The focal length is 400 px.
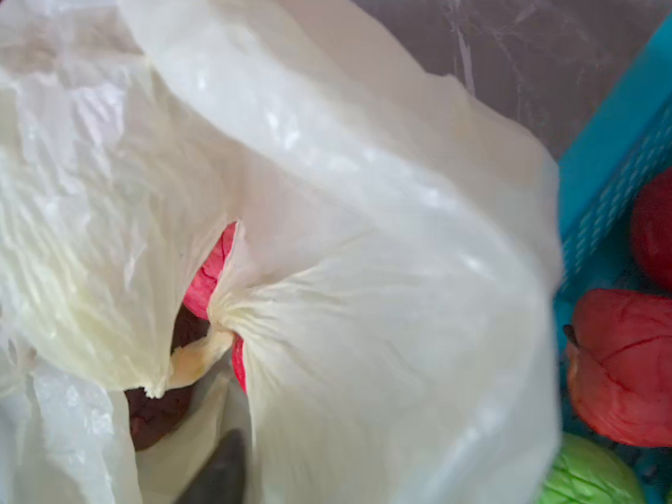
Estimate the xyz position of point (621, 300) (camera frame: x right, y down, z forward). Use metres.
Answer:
(0.114, 0.018, 0.157)

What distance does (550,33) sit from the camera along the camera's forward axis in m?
0.228

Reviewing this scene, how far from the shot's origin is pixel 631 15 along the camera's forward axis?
21.4 cm

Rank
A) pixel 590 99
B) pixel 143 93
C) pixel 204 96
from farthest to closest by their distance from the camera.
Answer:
pixel 590 99, pixel 143 93, pixel 204 96

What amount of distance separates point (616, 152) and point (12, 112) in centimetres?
15.8

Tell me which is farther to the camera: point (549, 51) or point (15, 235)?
point (549, 51)

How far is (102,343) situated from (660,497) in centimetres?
22.4

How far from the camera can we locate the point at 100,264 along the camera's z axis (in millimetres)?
99

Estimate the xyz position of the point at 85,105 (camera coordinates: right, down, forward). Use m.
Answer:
(-0.055, -0.031, 0.089)

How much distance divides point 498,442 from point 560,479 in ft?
0.380

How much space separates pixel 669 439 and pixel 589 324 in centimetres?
4.3

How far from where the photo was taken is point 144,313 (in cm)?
11.0

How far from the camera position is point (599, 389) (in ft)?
0.506

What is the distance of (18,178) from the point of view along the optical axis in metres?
0.093

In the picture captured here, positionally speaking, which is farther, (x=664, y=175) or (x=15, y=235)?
(x=664, y=175)

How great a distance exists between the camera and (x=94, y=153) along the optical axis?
3.63 inches

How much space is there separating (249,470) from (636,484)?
0.151 m

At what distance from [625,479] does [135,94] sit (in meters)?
0.197

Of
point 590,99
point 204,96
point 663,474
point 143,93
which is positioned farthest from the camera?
point 590,99

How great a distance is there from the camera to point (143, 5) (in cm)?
7.2

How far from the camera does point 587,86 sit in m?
0.218

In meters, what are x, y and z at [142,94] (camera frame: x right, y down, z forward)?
(-0.043, -0.033, 0.089)

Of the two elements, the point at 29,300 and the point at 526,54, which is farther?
the point at 526,54
